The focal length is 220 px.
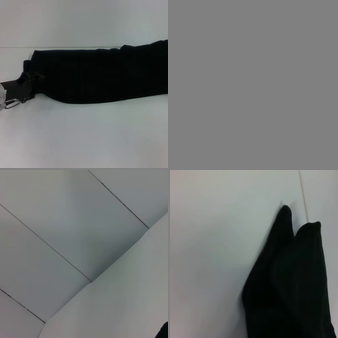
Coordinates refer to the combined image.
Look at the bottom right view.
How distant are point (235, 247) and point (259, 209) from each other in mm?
49

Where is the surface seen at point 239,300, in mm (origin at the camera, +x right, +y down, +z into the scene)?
(-11, 35, 166)

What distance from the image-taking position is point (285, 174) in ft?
0.804

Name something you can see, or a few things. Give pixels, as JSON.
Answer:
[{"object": "black shirt", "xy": [293, 286]}]

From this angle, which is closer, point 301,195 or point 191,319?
point 191,319

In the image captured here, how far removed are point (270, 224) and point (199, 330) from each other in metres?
0.120

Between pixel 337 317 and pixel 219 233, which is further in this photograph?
pixel 337 317

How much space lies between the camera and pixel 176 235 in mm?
113

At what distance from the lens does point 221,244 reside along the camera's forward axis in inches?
5.77

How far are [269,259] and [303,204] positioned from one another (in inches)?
5.14

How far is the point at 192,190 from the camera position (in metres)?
0.122

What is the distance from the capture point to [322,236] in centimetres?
39.2

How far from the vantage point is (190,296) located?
12.2 cm

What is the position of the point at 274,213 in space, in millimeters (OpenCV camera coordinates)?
(21, -40, 221)

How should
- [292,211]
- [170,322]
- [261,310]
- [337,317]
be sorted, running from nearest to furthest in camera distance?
[170,322]
[261,310]
[292,211]
[337,317]

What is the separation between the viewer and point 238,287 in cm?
16.6

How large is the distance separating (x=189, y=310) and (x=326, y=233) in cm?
34.8

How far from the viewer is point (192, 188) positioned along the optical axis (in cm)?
12.2
